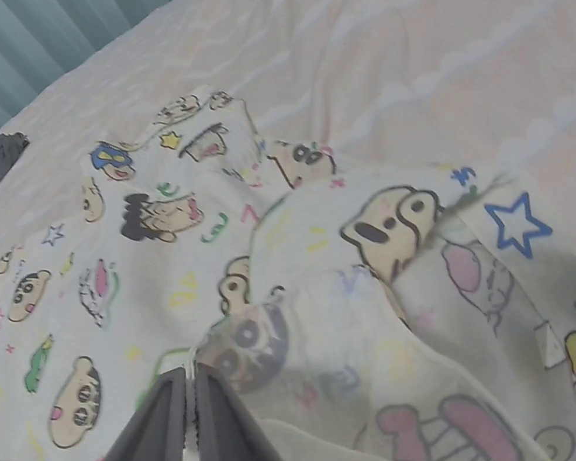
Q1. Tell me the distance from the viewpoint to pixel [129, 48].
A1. 0.613 m or so.

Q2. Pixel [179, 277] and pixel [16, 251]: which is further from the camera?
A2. Pixel [16, 251] is the more distant one.

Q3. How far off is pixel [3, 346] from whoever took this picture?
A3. The camera is 0.169 m from pixel [3, 346].

